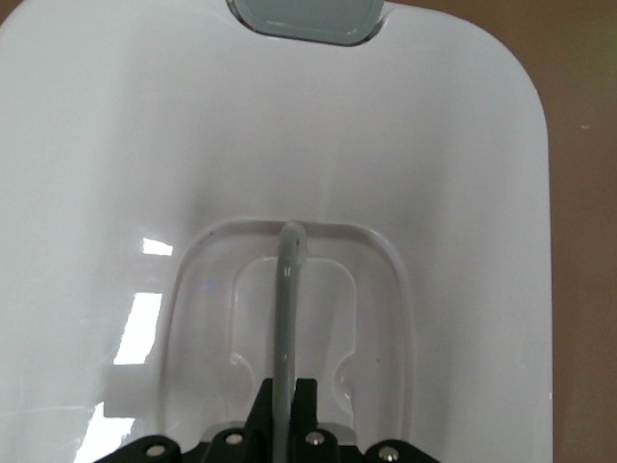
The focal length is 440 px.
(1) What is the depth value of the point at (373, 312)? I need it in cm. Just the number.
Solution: 21.7
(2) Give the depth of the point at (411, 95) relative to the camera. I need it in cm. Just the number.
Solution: 21.1
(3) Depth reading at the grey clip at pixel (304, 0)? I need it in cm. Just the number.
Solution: 20.4
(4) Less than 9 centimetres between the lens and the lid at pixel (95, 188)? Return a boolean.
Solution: False
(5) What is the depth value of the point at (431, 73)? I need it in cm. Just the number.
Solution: 20.9
